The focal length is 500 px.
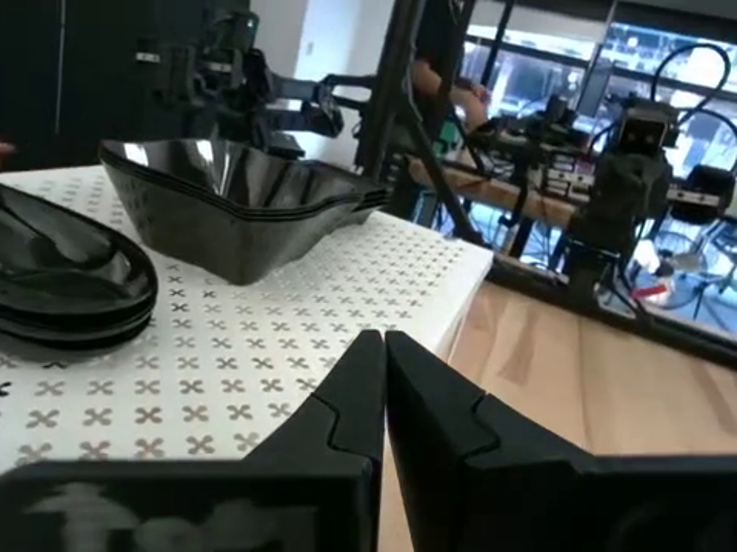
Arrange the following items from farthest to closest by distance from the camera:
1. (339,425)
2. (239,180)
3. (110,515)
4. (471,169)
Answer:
(471,169)
(239,180)
(339,425)
(110,515)

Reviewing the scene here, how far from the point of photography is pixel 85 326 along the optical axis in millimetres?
122

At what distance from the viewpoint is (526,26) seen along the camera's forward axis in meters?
4.52

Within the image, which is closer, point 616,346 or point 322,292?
point 322,292

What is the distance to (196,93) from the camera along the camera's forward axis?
73.6cm

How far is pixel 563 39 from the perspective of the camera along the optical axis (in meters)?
4.45

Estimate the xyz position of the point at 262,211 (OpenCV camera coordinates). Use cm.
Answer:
(-3.7, -2.3, 17.3)

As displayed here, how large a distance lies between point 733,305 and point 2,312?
5.05 metres

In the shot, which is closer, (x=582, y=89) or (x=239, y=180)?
(x=239, y=180)

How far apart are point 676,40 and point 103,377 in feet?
17.57

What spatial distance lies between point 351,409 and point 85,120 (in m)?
2.81

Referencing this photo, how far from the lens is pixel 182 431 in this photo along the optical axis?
11.7 cm

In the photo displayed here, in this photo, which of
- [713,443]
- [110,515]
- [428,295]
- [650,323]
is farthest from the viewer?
[650,323]

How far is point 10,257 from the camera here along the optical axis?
0.14m

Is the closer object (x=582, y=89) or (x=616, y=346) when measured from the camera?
(x=616, y=346)

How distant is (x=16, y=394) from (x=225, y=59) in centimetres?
74.5

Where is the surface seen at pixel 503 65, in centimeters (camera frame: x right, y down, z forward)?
(120.6, -188.7, 449.1)

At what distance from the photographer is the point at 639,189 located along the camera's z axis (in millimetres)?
528

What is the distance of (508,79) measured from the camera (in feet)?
14.73

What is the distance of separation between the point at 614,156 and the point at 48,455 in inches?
23.51

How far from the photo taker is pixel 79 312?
0.393 ft

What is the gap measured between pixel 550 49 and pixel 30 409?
5.11 meters

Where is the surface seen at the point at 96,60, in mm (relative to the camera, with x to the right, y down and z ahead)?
(-1312, -1037, 2324)
